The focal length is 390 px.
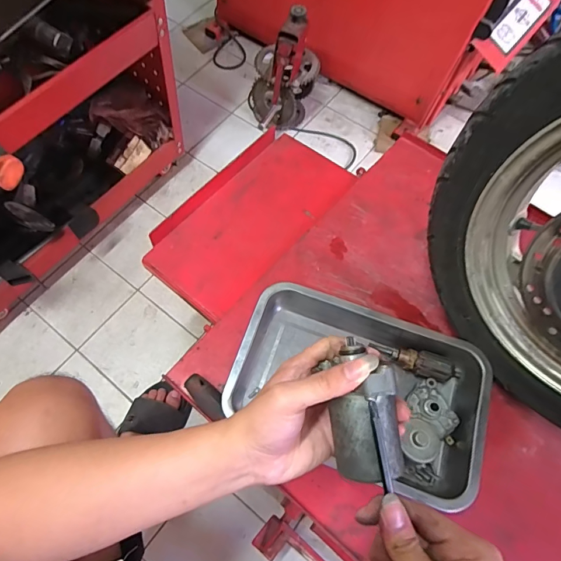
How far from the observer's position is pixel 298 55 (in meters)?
1.007

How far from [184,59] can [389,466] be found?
1.349 metres

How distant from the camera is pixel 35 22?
0.703m

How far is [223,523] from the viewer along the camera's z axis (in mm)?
698

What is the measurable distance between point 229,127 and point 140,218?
0.404 metres

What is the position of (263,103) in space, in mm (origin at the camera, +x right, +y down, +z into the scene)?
(-58, -492, 1154)

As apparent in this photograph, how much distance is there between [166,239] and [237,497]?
50.9 centimetres

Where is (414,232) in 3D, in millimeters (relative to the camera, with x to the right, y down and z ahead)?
(207, -72, 672)

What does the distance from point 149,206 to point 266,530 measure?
804 millimetres

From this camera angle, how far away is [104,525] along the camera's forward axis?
0.250 meters

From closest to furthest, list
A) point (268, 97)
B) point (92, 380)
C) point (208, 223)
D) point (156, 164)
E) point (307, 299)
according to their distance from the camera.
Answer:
point (307, 299)
point (208, 223)
point (92, 380)
point (156, 164)
point (268, 97)

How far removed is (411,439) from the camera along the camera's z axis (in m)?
0.448

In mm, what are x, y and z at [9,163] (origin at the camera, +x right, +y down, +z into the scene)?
(-369, -158, 498)

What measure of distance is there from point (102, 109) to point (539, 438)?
1034 mm

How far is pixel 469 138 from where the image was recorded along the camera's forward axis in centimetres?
45.0

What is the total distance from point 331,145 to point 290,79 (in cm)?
21.4

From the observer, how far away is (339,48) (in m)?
1.297

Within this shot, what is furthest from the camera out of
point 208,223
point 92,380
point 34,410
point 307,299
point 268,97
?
point 268,97

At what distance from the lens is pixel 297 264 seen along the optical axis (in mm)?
623

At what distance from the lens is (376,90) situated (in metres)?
1.273

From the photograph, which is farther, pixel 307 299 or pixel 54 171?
pixel 54 171

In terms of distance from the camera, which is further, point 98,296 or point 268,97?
point 268,97
